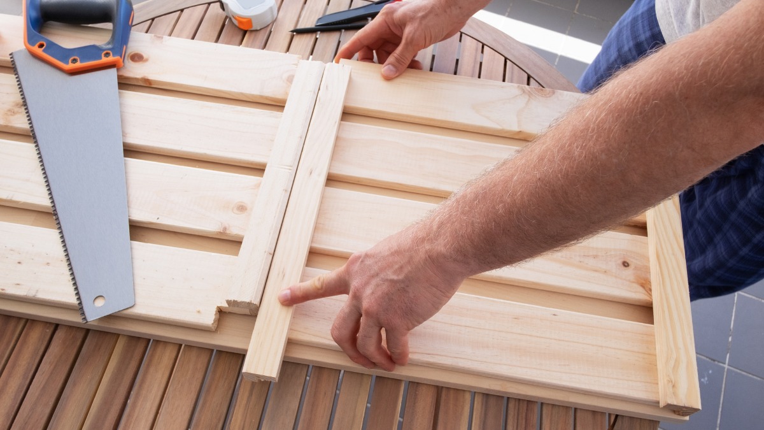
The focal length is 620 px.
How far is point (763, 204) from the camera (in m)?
0.80
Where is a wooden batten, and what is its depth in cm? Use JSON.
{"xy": [297, 229], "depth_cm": 71.7}
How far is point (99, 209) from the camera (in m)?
0.72
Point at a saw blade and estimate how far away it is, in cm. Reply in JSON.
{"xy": [81, 176], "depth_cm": 74.2}
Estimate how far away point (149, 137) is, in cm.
77.6
